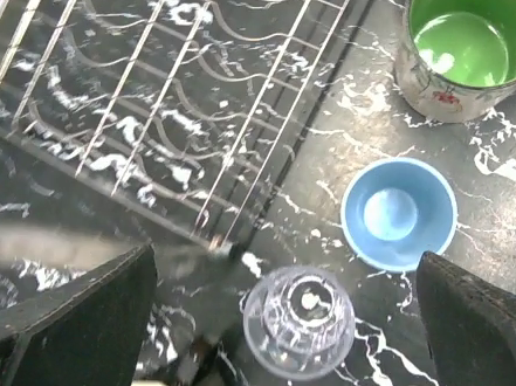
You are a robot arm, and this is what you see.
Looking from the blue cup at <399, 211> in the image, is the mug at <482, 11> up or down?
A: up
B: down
A

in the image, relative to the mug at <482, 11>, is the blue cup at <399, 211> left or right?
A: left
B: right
A

